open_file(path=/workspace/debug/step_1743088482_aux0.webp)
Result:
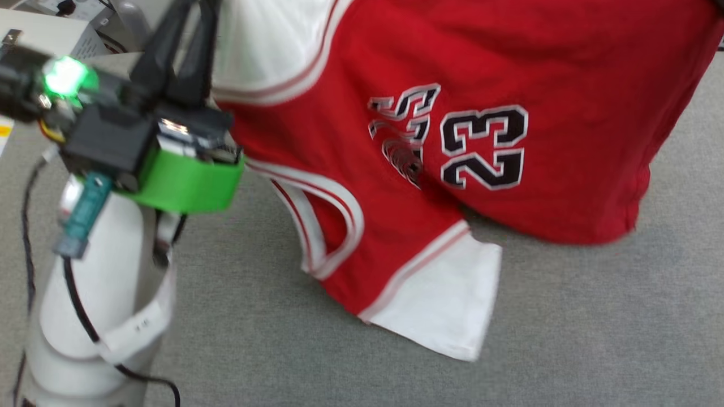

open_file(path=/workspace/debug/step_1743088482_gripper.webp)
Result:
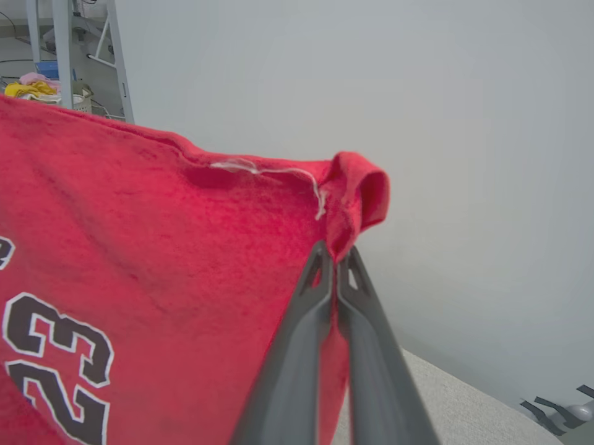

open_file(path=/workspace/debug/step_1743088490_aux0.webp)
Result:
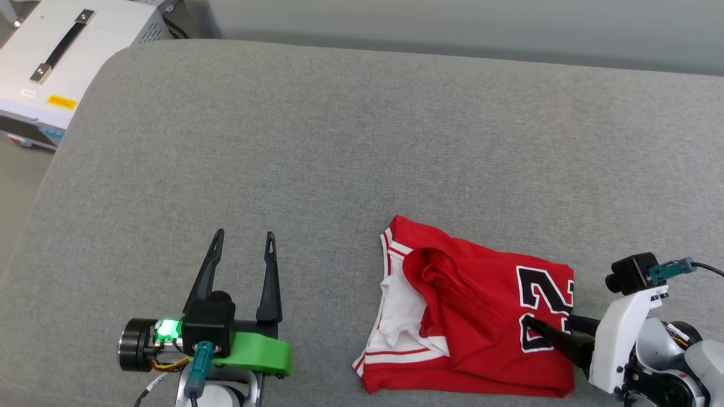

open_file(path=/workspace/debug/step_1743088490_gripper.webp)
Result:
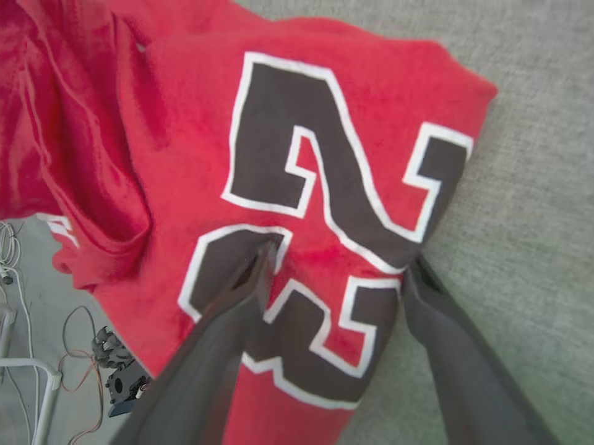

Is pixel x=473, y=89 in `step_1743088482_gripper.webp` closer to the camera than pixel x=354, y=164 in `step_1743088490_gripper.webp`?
No
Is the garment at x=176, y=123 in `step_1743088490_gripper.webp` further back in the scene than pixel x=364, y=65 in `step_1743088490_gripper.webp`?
Yes
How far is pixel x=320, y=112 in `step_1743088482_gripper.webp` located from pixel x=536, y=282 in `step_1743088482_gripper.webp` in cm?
About 44.6 centimetres
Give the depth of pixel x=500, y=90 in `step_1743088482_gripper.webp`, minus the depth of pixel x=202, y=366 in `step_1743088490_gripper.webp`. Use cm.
29.1 centimetres
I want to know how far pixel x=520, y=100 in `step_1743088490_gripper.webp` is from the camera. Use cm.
About 7.6 centimetres
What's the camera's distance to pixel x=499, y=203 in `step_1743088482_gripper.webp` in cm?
About 42.2 centimetres
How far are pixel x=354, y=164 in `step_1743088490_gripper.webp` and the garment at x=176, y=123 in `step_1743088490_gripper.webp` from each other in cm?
About 7.3 centimetres
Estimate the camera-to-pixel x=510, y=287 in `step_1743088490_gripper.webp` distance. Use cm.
About 7.7 centimetres
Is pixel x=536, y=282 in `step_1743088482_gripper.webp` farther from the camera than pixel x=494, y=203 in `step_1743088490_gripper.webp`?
Yes
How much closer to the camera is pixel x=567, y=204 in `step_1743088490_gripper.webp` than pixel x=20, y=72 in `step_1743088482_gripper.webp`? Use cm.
186.4 centimetres
